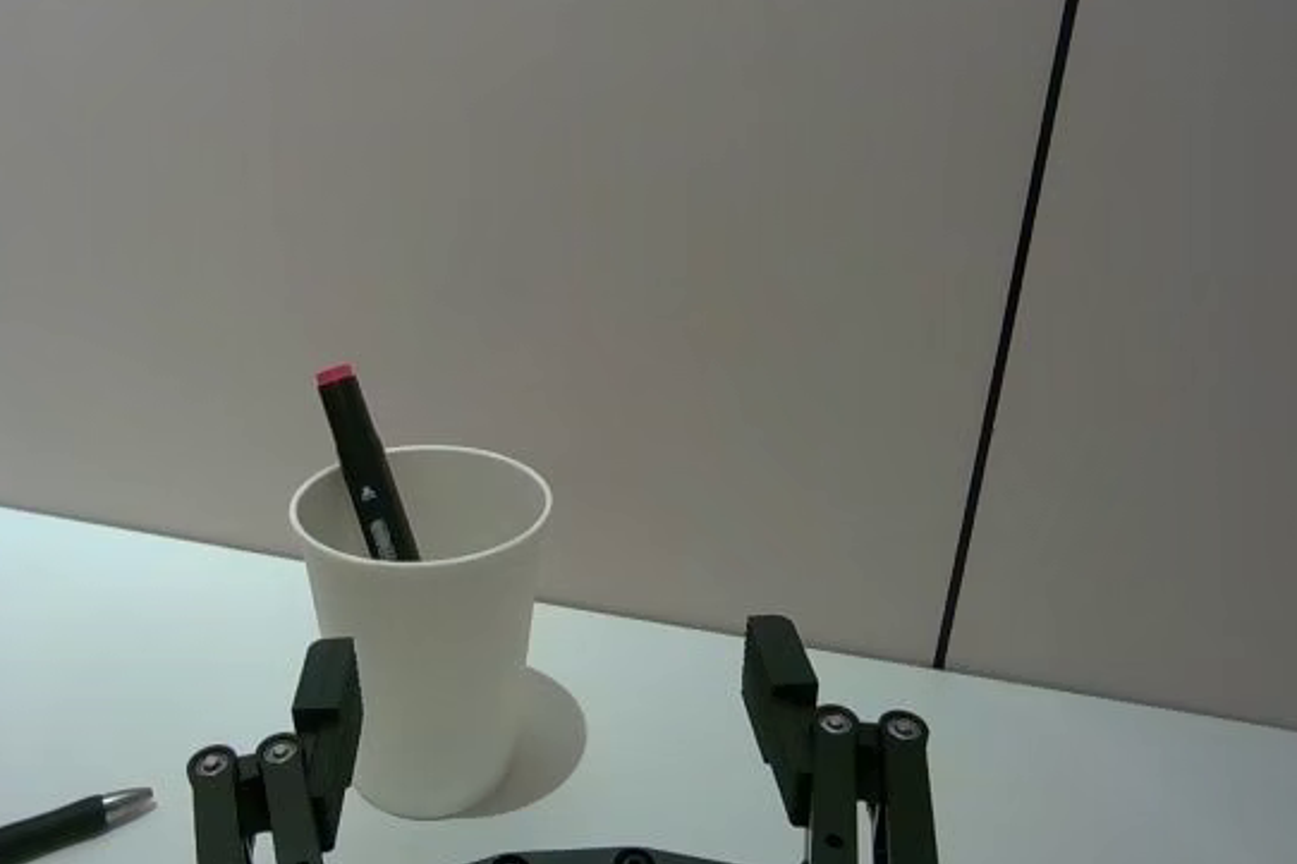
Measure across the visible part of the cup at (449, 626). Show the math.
Actual size ≈ 12.7 cm
Edge pixels: (406, 448), (489, 790)
Apparent size = √((489 − 406)² + (790 − 448)²) = 352 px
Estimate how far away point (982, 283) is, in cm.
35.3
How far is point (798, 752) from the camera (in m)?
0.14
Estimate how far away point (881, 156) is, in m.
0.35
